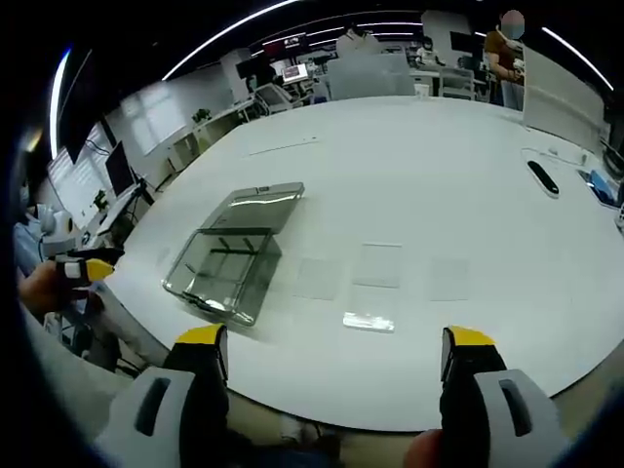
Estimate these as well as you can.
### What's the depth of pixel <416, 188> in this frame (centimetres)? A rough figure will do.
around 31 centimetres

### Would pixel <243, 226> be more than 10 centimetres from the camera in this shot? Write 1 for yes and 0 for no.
1

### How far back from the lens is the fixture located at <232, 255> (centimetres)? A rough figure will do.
around 30 centimetres

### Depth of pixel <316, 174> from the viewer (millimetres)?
around 404 millimetres

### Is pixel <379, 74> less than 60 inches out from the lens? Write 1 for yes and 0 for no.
1

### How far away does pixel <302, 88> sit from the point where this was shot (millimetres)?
around 2511 millimetres

